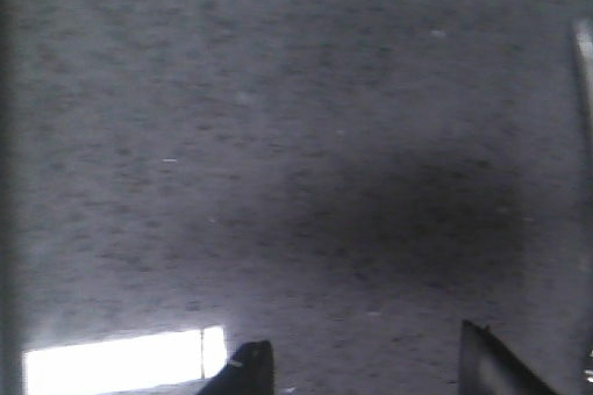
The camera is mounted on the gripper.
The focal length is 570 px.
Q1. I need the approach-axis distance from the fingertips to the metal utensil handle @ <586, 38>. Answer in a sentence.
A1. Depth-wise, along the approach, the metal utensil handle lies in front of the fingers by 17.7 centimeters.

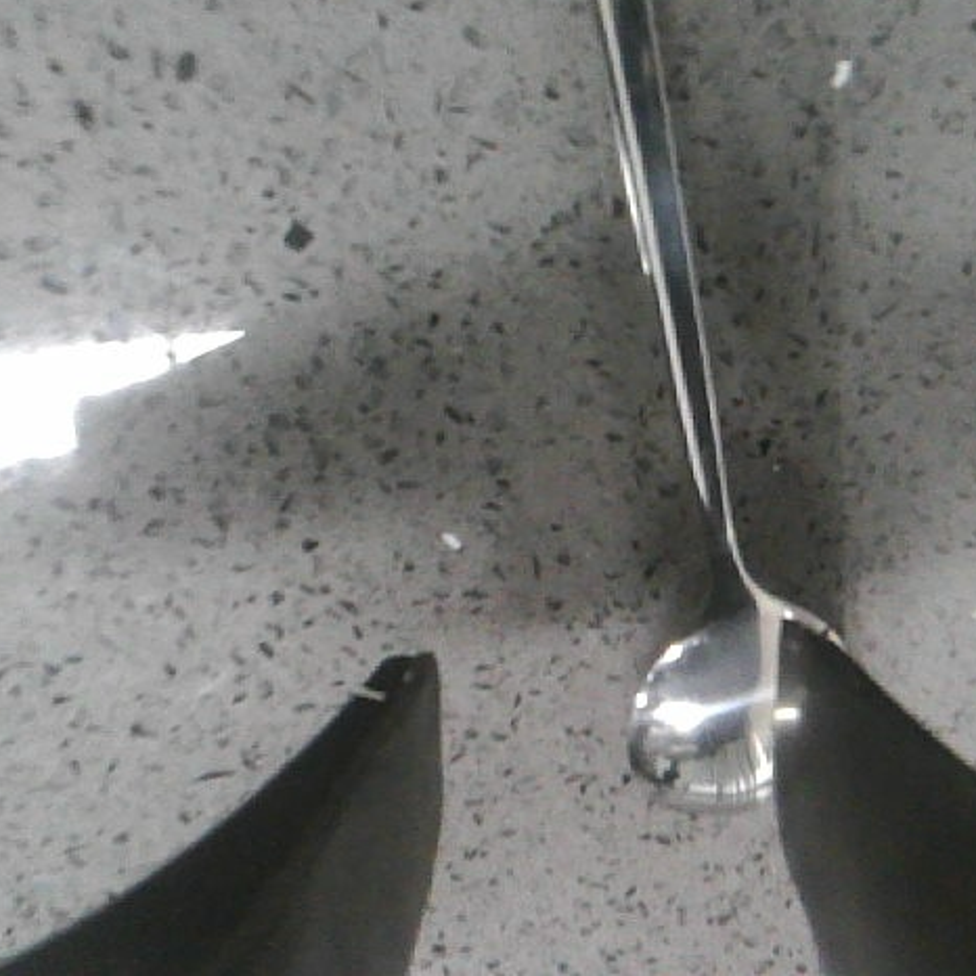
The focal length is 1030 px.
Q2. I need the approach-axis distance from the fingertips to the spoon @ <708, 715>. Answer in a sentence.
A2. Depth-wise, along the approach, the spoon @ <708, 715> lies in front of the fingers by 3.5 centimeters.

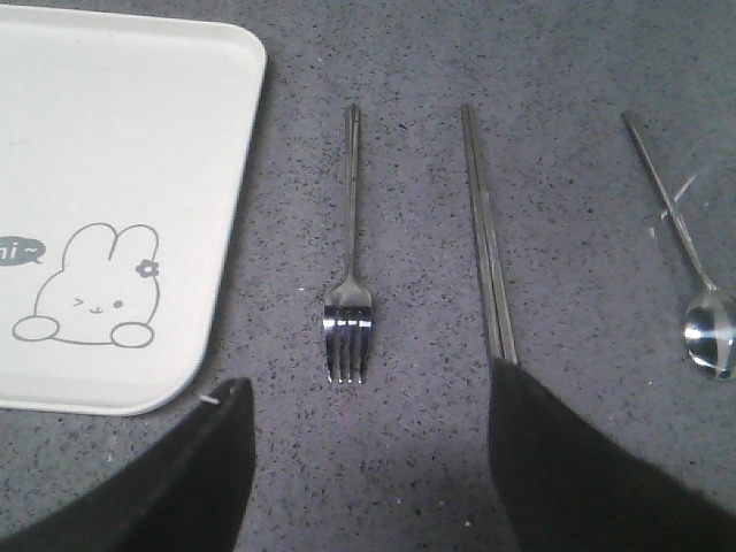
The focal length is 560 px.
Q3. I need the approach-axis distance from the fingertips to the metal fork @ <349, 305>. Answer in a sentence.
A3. Depth-wise, along the approach, the metal fork @ <349, 305> lies in front of the fingers by 17.0 centimeters.

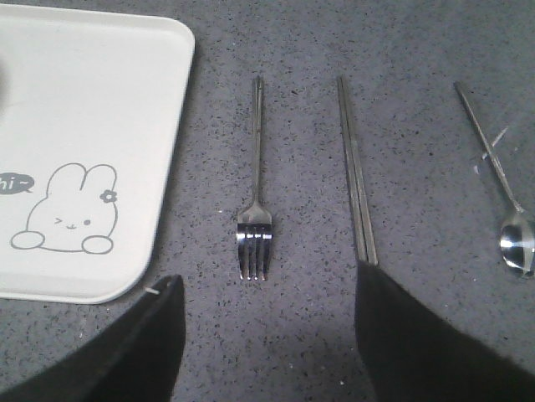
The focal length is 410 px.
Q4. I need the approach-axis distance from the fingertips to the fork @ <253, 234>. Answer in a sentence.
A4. Depth-wise, along the approach, the fork @ <253, 234> lies in front of the fingers by 15.8 centimeters.

